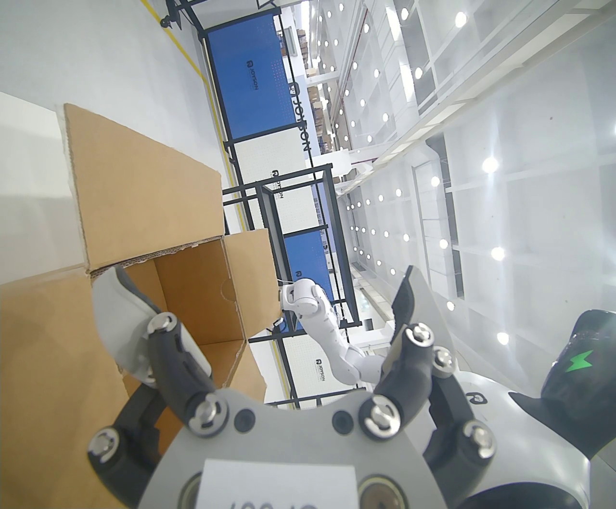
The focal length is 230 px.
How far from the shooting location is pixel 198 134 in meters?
2.323

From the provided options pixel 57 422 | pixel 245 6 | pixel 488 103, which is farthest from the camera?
pixel 488 103

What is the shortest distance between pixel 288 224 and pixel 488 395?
2.855 metres

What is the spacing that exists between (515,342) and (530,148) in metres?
3.035

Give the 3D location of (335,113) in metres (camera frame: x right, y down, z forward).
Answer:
(1.083, -3.835, 6.017)

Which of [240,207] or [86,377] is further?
[240,207]

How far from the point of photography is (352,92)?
18.727 ft

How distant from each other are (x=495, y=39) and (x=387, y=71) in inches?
78.27

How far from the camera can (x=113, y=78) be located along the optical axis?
127.0cm

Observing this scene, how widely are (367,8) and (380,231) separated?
486.2cm

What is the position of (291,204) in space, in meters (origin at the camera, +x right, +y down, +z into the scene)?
(-0.034, -0.721, 3.062)

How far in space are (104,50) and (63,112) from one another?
5.952 ft

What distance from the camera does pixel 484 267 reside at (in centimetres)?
393.5

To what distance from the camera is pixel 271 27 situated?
8.818 feet

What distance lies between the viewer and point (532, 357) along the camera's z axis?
335.7 centimetres

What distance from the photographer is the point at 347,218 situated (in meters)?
7.050

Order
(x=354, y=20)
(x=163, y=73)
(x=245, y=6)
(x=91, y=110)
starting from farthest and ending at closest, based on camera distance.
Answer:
1. (x=354, y=20)
2. (x=245, y=6)
3. (x=163, y=73)
4. (x=91, y=110)

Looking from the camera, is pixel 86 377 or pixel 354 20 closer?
pixel 86 377

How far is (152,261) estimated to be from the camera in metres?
0.461

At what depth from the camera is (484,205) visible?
3.710 metres

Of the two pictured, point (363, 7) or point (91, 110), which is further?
point (363, 7)

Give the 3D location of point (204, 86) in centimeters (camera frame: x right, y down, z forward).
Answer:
(-108.0, -206.9, 268.0)

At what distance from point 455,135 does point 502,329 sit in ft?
11.562
